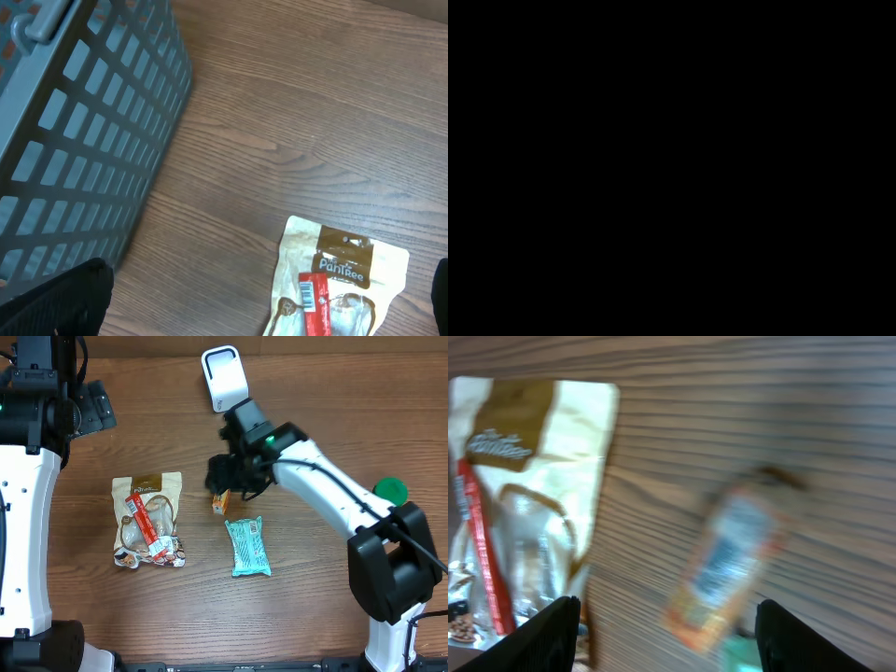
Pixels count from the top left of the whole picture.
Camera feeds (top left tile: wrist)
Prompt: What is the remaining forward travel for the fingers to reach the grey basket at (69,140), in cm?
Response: 12.8 centimeters

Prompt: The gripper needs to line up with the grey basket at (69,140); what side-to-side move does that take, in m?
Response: left by 0.139 meters

